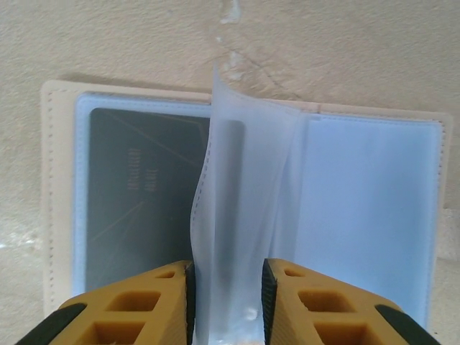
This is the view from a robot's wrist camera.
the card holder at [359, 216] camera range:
12.2 centimetres
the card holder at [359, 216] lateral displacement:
right: 5.6 centimetres
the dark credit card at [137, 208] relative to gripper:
left: 3.7 centimetres, then up: 0.9 centimetres, then forward: 2.3 centimetres
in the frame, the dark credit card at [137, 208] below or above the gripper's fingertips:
above
